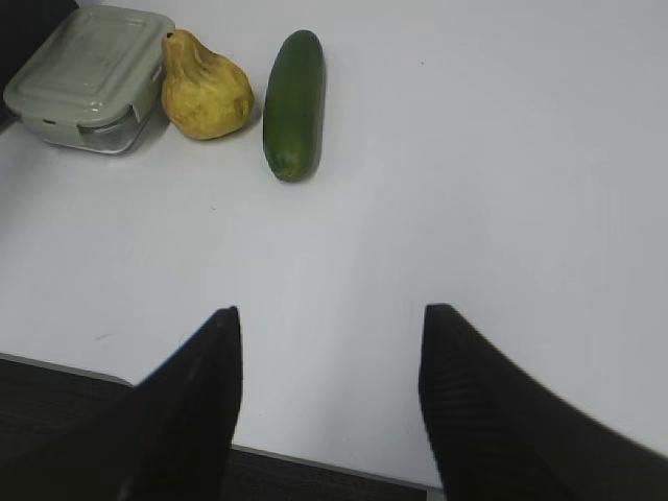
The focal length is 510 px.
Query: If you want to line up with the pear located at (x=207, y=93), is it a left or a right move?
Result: left
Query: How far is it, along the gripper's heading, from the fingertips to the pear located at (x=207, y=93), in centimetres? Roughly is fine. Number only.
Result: 32
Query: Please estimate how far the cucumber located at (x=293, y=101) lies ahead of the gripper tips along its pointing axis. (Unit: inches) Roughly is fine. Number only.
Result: 13
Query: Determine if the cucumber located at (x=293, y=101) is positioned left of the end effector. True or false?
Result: true
